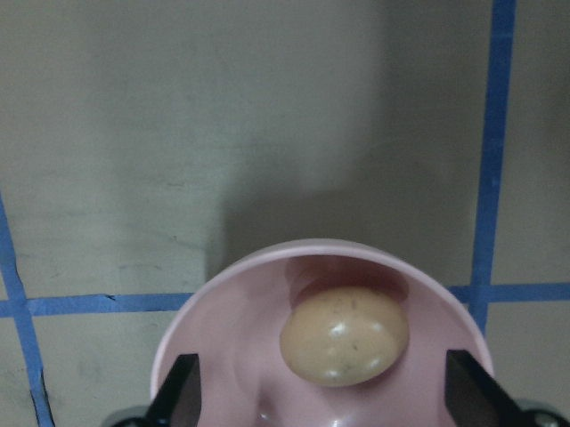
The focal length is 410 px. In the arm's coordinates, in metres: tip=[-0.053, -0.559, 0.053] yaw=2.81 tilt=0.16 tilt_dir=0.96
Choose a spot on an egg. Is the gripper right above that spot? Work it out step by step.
Egg: pixel (343, 335)
Spot straight below the gripper: (317, 330)
Offset right in the picture ≈ 0.012 m
Offset up in the picture ≈ -0.001 m
Picture right, in the arm's axes = (cos(yaw), sin(yaw)) = (cos(2.81), sin(2.81)) = (-0.946, 0.326)
Picture up, in the arm's axes = (-sin(yaw), cos(yaw)) = (-0.326, -0.946)
Move = offset right × picture right + offset up × picture up = 0.012 × (-0.946, 0.326) + (-0.001) × (-0.326, -0.946) = (-0.011, 0.005) m
Target = tip + move = (-0.053, -0.559) + (-0.011, 0.005) = (-0.064, -0.554) m
Length of the move = √((-0.011)² + 0.005²) = 0.012 m
Lined up (within 0.02 m)? 0.012 < 0.02, so yes
